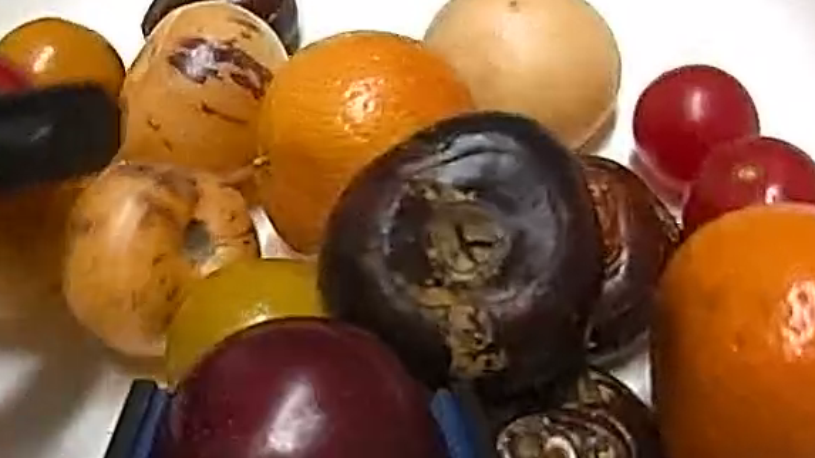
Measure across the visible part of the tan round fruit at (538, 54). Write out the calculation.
Real size ≈ 4.2 cm
Opposite edges: (438, 13), (619, 87)
Apparent size = √((619 - 438)² + (87 - 13)²) = 196 px
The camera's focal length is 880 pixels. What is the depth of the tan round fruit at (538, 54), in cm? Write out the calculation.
Distance from the camera = focal length × real size / apparent size = 880 × 4.2 / 196 = 18.9 cm
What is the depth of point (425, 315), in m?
0.121
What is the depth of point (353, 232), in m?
0.131
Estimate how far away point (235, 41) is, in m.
0.182
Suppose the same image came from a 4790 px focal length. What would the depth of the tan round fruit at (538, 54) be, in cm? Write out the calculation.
Distance from the camera = focal length × real size / apparent size = 4790 × 4.2 / 196 = 102.6 cm
